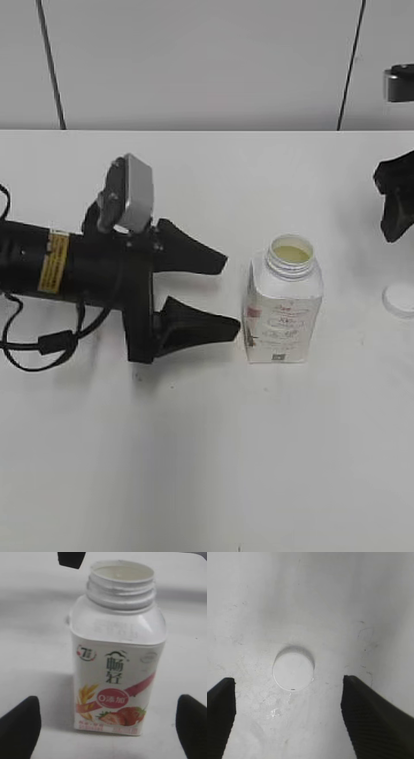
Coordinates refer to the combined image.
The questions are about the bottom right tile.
How far apart are the fingertips and the cap seen at [293, 671]?
a) 4.0 cm
b) 33.3 cm
c) 8.1 cm
d) 16.4 cm
Answer: c
